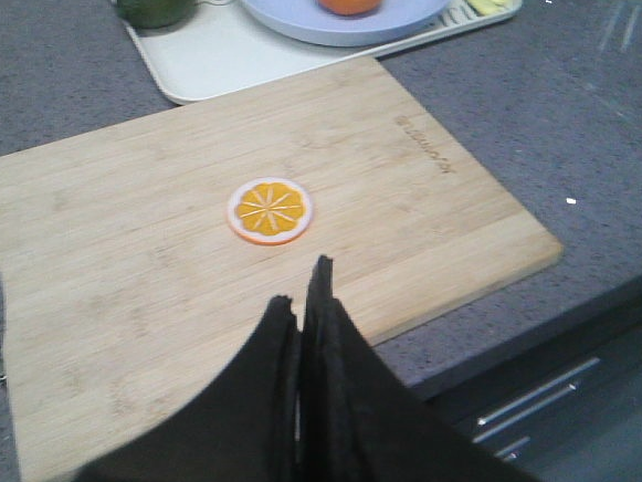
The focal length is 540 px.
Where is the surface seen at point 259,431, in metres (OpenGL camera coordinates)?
(-0.008, -0.023, -0.068)

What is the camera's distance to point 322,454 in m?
0.082

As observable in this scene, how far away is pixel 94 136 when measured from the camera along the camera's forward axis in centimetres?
39.8

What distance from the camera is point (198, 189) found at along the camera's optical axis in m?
0.370

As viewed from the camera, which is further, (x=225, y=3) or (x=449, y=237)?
(x=225, y=3)

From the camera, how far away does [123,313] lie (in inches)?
12.19

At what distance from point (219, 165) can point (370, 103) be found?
13.5 cm

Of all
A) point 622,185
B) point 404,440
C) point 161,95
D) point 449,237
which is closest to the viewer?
point 404,440

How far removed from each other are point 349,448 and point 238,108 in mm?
385

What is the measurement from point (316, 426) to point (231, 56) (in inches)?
17.84

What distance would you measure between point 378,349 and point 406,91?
0.741 feet

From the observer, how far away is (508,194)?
37.4cm

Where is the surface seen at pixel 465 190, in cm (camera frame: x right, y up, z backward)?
(10.0, 3.5, -37.5)

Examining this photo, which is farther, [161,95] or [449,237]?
[161,95]

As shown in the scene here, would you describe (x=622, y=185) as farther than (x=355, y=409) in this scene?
Yes

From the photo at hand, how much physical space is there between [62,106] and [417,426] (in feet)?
1.492

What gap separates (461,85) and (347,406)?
0.442 m

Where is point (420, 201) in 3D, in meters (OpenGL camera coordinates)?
(0.068, 0.027, -0.369)

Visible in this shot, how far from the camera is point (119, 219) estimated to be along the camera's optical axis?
0.351m

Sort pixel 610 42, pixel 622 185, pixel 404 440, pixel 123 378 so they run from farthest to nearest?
1. pixel 610 42
2. pixel 622 185
3. pixel 123 378
4. pixel 404 440

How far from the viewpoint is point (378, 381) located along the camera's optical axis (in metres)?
0.086

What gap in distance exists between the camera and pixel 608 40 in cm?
51.9

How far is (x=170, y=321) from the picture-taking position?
0.308 m
